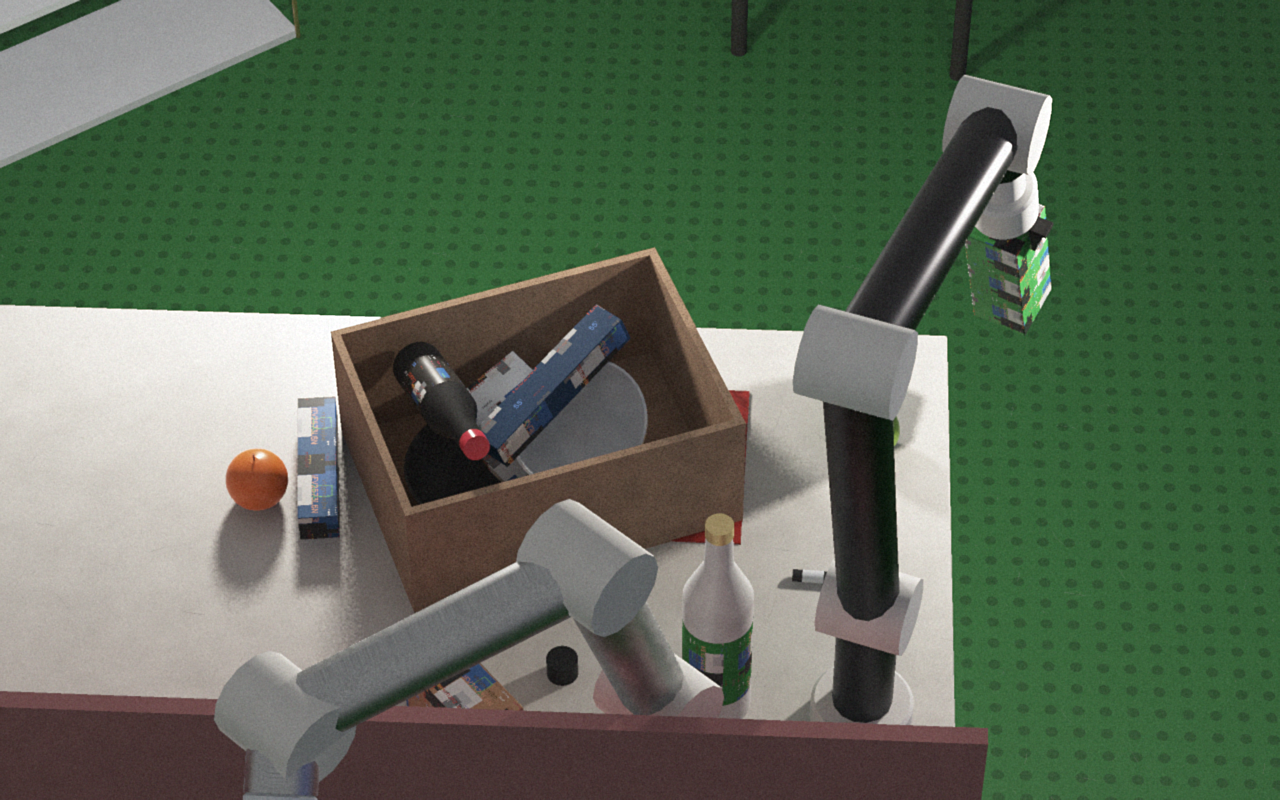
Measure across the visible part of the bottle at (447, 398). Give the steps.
Actual size ≈ 5.8 cm
Opposite edges: (423, 417), (464, 387)
Apparent size = √((464 - 423)² + (417 - 387)²) = 51 px
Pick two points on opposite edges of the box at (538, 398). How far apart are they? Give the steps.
Actual size ≈ 21.7 cm
Opposite edges: (487, 453), (616, 318)
Apparent size = √((616 - 487)² + (453 - 318)²) = 187 px
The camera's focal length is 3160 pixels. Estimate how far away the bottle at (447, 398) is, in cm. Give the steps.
Depth = focal length · actual size / apparent size = 3160 · 5.8 / 51 = 359.4 cm
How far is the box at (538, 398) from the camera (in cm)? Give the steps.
Depth = focal length · actual size / apparent size = 3160 · 21.7 / 187 = 366.7 cm
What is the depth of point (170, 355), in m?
3.87
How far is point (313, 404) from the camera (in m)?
3.76
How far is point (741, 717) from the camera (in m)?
3.48
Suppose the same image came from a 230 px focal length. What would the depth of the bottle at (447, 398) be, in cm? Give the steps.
Depth = focal length · actual size / apparent size = 230 · 5.8 / 51 = 26.2 cm
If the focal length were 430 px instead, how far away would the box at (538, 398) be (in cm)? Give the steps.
Depth = focal length · actual size / apparent size = 430 · 21.7 / 187 = 49.9 cm
